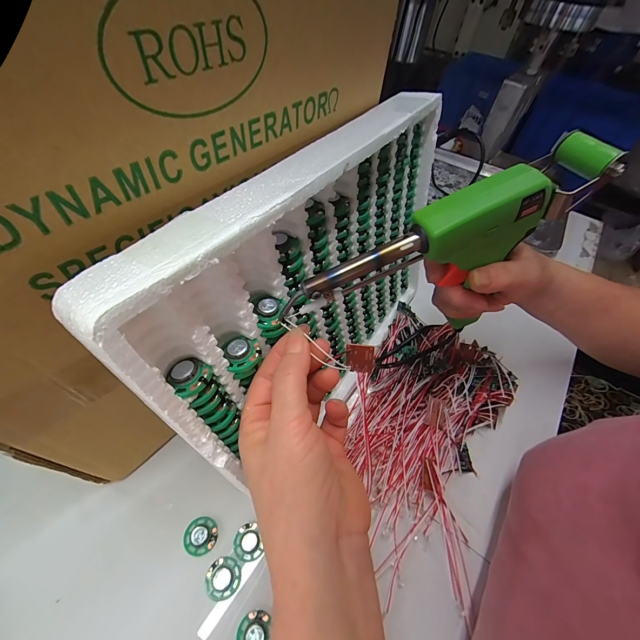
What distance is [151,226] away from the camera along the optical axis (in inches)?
6.54

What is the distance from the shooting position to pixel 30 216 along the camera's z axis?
12.5 cm

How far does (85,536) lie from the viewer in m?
0.266

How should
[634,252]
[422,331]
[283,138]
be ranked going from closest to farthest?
[283,138]
[422,331]
[634,252]

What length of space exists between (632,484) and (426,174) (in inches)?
11.87

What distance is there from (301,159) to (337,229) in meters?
0.061

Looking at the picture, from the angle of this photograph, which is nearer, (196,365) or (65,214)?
(65,214)

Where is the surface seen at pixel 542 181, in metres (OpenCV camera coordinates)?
(0.132, -0.082, 0.180)

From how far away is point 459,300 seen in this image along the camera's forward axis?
247mm

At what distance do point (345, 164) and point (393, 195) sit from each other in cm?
12.5

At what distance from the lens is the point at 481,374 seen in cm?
33.8

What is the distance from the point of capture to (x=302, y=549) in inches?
5.38

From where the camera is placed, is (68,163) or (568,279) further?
(568,279)

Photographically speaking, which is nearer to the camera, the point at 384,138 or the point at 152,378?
the point at 152,378

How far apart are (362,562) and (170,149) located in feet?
0.744

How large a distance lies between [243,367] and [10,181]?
13.4cm

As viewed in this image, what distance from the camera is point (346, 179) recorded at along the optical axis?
0.770 ft

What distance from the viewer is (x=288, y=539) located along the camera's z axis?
140mm

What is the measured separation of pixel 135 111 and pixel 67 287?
0.081 metres

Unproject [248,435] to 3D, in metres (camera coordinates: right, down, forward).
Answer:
(-0.043, 0.069, 0.183)

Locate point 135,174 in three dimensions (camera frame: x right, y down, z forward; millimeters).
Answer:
(-88, -70, 145)

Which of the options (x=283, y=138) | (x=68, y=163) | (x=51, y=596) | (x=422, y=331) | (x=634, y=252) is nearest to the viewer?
(x=68, y=163)

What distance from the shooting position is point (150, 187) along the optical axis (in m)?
0.154
